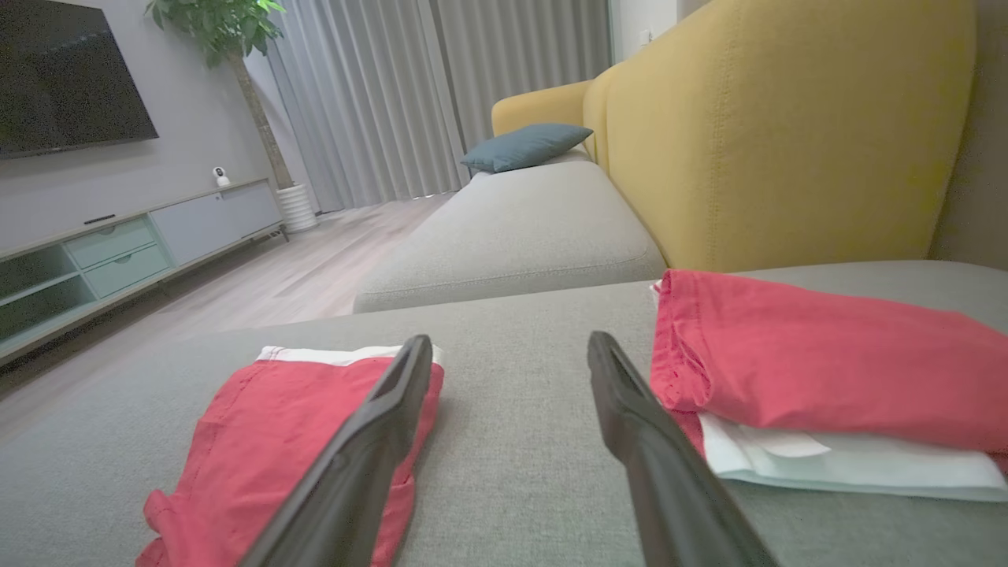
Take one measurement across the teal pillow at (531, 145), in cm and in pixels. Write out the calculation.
True size ≈ 54.6 cm
Opposite edges: (469, 166), (584, 128)
Size in pixels = √((584 - 469)² + (166 - 128)²) = 121 px
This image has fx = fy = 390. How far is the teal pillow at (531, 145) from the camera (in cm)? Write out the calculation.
Distance = focal length × true size / size in pixels = 390 × 54.6 / 121 = 176.0 cm
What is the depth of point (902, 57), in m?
0.39
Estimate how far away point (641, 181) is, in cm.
82.4
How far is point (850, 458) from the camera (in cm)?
17.6
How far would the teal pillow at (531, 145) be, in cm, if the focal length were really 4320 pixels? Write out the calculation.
Distance = focal length × true size / size in pixels = 4320 × 54.6 / 121 = 1949.4 cm
